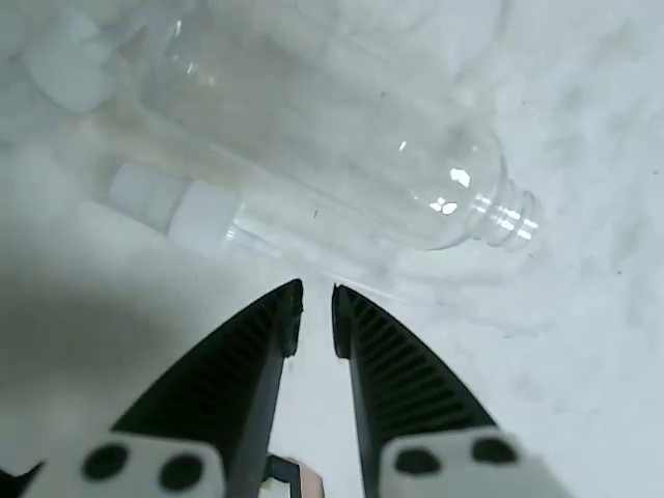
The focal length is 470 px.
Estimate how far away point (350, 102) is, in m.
0.16
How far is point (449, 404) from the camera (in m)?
0.09
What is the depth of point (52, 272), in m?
0.17
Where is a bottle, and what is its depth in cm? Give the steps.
Location: (236, 75)
Edges: (152, 27), (537, 224)
Size in pixels = sqrt((537 - 152)^2 + (224 - 27)^2) = 432 px
Real size: about 14.8 cm
Distance = focal length * real size / size in pixels = 470 * 14.8 / 432 = 16.1 cm
